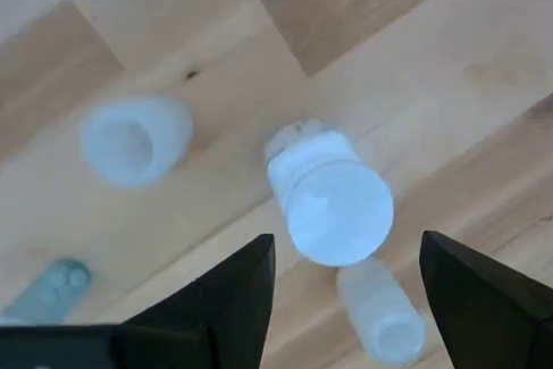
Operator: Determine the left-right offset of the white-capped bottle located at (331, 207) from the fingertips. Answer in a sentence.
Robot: The left/right gap between the gripper fingers and the white-capped bottle located at (331, 207) measures 0.4 cm left.
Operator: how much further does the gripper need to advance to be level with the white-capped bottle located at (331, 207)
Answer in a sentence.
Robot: Counting only the direction the gripper points, the white-capped bottle located at (331, 207) is ahead of the jaw tips by 2.2 cm.
